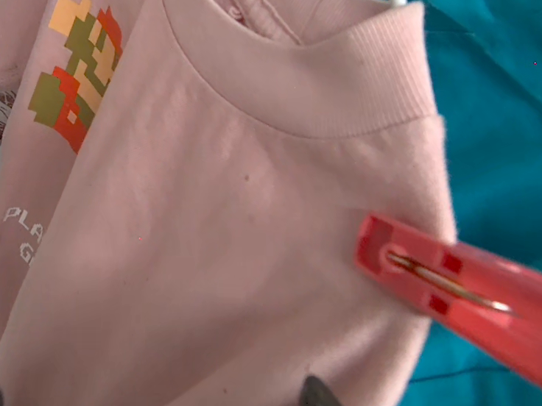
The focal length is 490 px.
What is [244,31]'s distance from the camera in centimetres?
16.0

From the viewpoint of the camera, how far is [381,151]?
0.451ft

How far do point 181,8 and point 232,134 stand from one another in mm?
52

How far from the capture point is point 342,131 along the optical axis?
140mm

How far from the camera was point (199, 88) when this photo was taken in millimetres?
181

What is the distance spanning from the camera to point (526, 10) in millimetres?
193

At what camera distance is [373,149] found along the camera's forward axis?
0.138m

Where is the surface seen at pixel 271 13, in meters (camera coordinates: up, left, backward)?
(0.056, 0.000, -0.156)

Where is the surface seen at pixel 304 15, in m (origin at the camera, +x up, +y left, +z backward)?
(0.052, -0.010, -0.148)

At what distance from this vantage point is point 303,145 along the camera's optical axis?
149mm

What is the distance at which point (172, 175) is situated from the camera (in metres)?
0.190

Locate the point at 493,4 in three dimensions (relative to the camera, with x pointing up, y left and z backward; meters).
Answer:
(0.069, -0.078, -0.198)

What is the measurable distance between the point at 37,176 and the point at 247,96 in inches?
9.49

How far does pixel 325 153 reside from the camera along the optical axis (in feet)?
0.477
